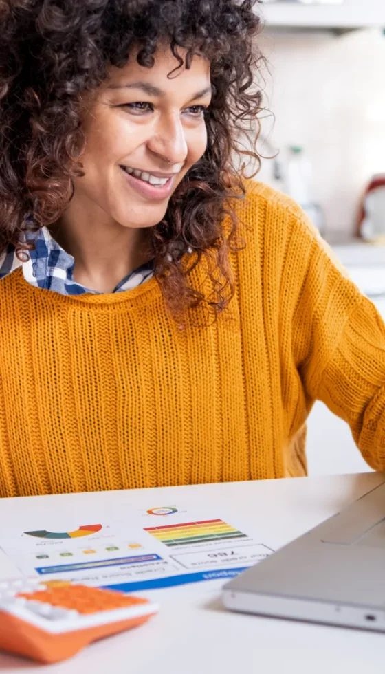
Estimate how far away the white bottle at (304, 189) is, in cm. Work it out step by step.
Edges: (299, 146), (320, 232)
Real size: about 15.6 cm
Size in pixels = sqrt((320 - 299)^2 + (232 - 146)^2) = 89 px
Focal length: about 1450 px
Depth = focal length * real size / size in pixels = 1450 * 15.6 / 89 = 254.2 cm
